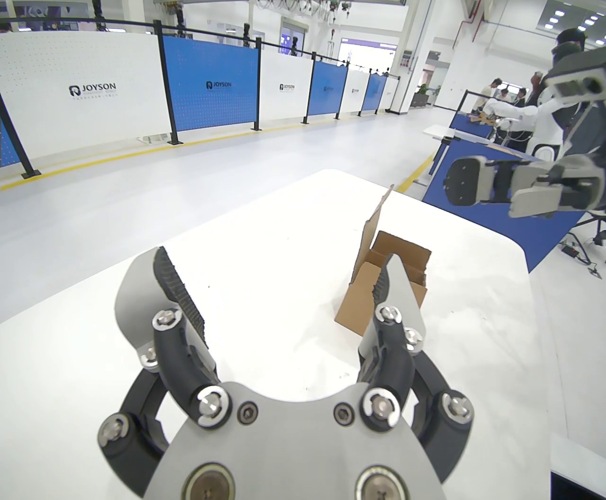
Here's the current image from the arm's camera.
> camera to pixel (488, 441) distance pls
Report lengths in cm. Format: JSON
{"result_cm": 21.8}
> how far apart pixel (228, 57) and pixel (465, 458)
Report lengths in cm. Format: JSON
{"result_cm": 355.3}
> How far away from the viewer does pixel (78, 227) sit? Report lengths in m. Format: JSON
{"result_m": 1.362}
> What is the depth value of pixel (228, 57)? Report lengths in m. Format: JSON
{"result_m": 2.521}
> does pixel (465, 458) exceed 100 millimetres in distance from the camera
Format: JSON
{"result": true}
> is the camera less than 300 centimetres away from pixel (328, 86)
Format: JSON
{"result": false}
